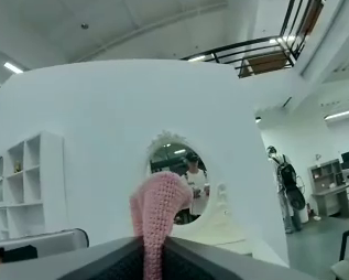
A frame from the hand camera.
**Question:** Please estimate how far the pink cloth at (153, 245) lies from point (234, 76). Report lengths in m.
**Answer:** ~1.39 m

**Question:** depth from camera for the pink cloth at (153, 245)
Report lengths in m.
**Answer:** ~0.09 m

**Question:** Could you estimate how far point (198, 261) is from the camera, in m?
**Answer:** ~0.07 m

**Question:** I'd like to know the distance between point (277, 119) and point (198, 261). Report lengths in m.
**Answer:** ~4.40 m

